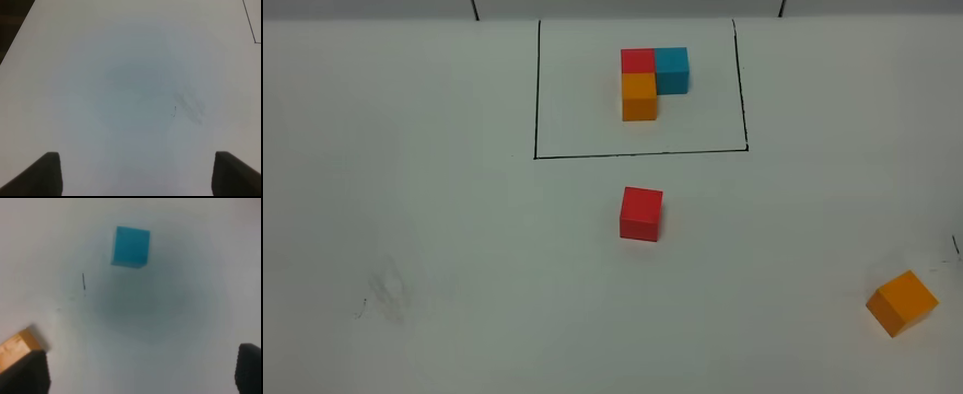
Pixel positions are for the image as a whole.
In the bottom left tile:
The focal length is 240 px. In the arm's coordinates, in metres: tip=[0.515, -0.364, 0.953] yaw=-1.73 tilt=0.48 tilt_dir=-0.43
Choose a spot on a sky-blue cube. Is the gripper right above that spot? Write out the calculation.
Sky-blue cube: at (130, 246)
Where the gripper would land: (111, 331)
Gap right in the image ≈ 0.020 m
Gap up in the image ≈ 0.101 m
Image right, in the arm's axes = (cos(yaw), sin(yaw)) = (cos(-1.73), sin(-1.73)) = (-0.159, -0.987)
Image up, in the arm's axes = (-sin(yaw), cos(yaw)) = (0.987, -0.159)
Move = gap right × image right + gap up × image up = 0.020 × (-0.159, -0.987) + 0.101 × (0.987, -0.159) = (0.097, -0.036) m
Target = tip + move = (0.515, -0.364) + (0.097, -0.036) = (0.612, -0.400) m
Distance to move = √(0.097² + (-0.036)²) = 0.103 m
Lined up (within 0.02 m)? 0.103 ≥ 0.02, so no
